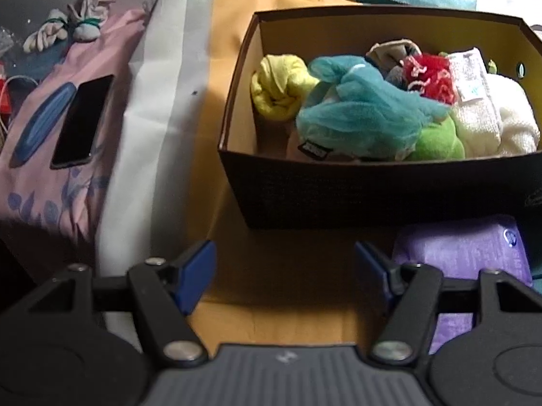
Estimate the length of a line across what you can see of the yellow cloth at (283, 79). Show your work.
Real size ~ 7.1 cm
Opposite edges: (260, 115), (299, 57)
Size in the image = sqrt((299 - 260)**2 + (115 - 57)**2) = 70 px
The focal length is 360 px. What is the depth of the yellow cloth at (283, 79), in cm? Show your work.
Distance from the camera = focal length * real size / size in the image = 360 * 7.1 / 70 = 36.5 cm
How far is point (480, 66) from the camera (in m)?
0.305
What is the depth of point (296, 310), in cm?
27.3
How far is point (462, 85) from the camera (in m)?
0.308
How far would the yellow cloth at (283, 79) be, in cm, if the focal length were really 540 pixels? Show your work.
Distance from the camera = focal length * real size / size in the image = 540 * 7.1 / 70 = 54.8 cm
